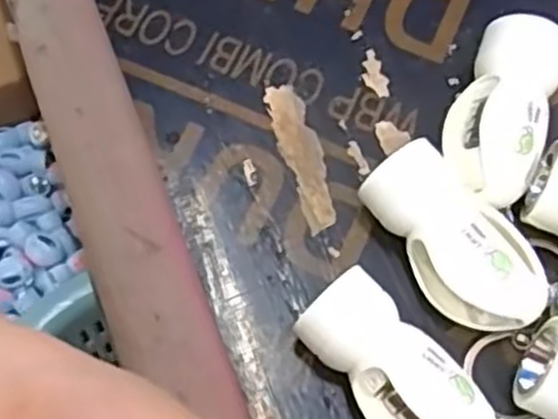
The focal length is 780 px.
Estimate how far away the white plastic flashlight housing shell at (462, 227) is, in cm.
25.5
